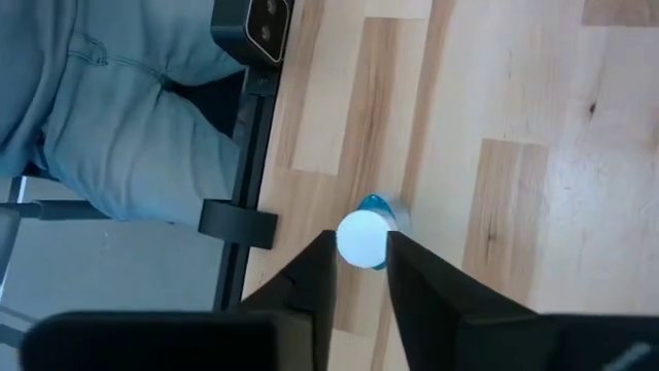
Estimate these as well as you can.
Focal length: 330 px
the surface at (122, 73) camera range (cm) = 48.9
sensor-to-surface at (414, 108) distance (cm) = 21.5
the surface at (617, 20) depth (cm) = 18.9
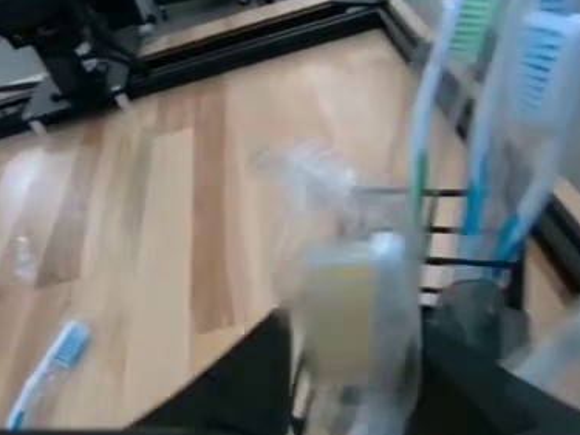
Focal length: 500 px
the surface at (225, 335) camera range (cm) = 31.6
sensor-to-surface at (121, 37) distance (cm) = 70.3
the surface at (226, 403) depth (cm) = 6.4
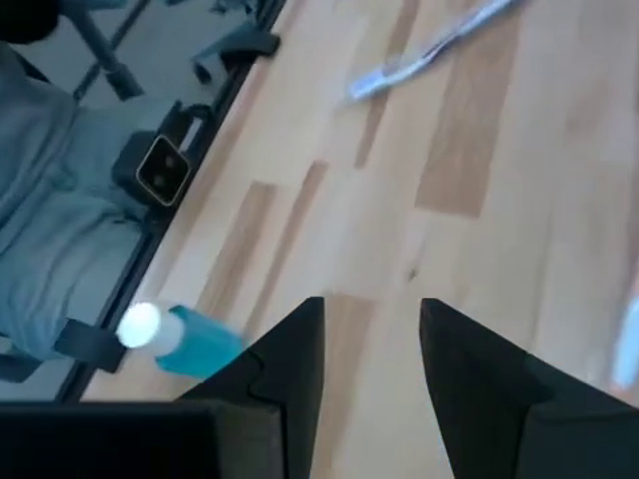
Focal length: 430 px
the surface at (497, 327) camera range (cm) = 25.3
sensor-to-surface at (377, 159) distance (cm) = 32.9
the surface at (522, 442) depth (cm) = 5.7
